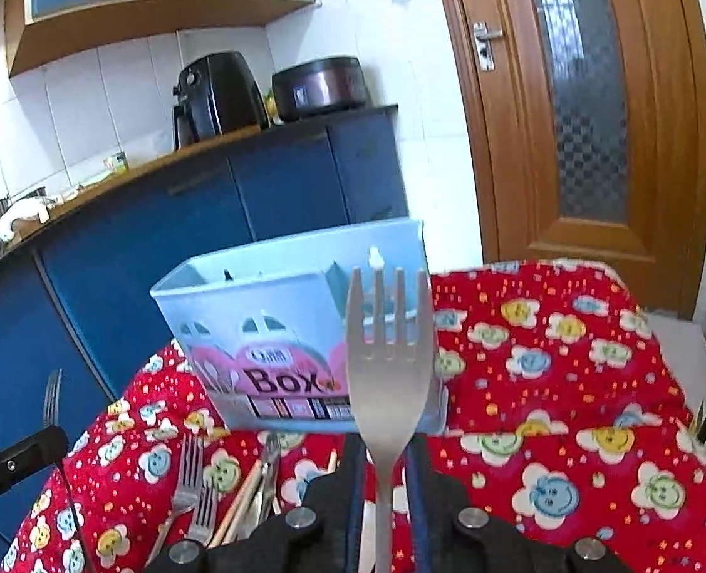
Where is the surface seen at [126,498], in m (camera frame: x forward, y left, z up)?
(0.245, 0.197, -0.166)

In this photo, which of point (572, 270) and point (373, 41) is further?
point (373, 41)

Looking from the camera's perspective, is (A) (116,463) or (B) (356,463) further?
(A) (116,463)

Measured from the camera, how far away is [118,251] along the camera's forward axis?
2.027 feet

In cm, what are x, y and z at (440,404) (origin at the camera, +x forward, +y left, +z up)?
(26.1, -6.3, -8.4)

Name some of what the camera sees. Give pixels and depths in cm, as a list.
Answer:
- pale silver fork [389, 377]: 11.3 cm

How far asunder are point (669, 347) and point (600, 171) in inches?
25.15

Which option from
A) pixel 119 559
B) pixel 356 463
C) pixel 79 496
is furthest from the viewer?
pixel 79 496

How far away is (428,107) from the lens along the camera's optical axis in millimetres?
1293

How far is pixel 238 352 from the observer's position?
0.246 m

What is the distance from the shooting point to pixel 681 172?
86.6 centimetres

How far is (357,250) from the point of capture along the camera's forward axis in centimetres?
26.0

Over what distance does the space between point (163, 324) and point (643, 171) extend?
1420 mm

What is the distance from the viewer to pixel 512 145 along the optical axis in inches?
46.91

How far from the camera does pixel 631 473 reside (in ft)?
0.534

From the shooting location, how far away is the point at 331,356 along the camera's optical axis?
23.0 centimetres

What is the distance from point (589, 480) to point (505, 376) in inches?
4.97

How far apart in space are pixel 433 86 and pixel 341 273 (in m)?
1.251
